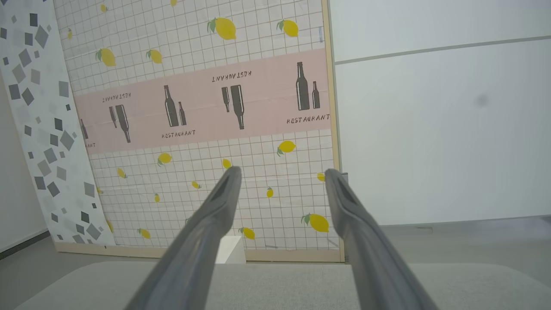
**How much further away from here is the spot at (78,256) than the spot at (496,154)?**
About 0.392 m

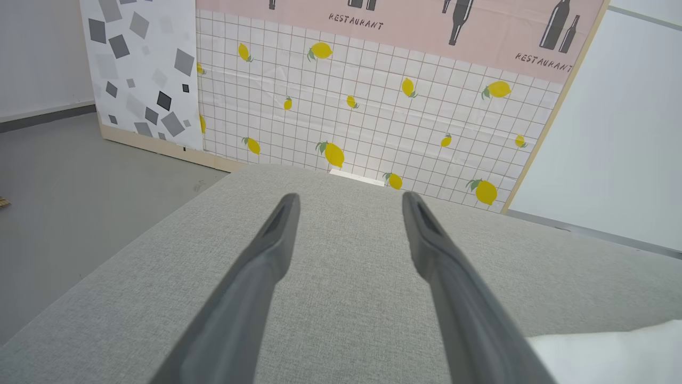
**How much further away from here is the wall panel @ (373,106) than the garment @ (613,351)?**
About 0.687 m

